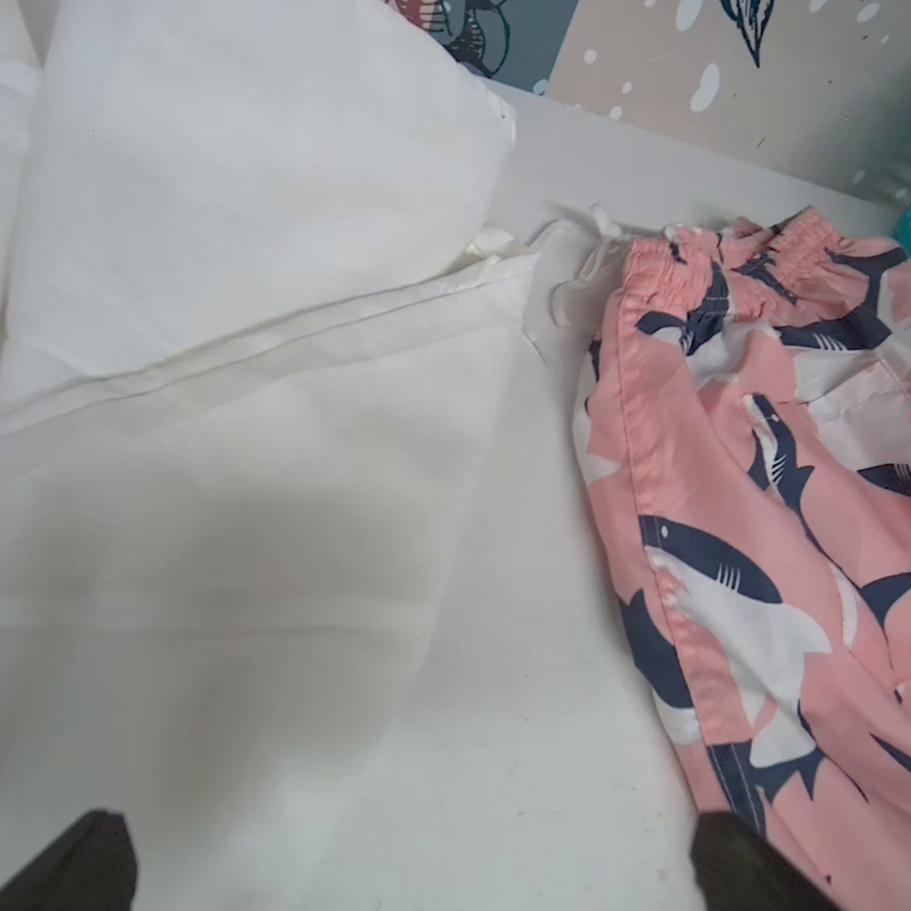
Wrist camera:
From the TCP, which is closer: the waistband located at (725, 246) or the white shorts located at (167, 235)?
the white shorts
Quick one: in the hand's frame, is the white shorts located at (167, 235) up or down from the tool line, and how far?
65 mm up
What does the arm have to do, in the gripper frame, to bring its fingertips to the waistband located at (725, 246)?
169 mm right, then 47 mm up, then 299 mm forward
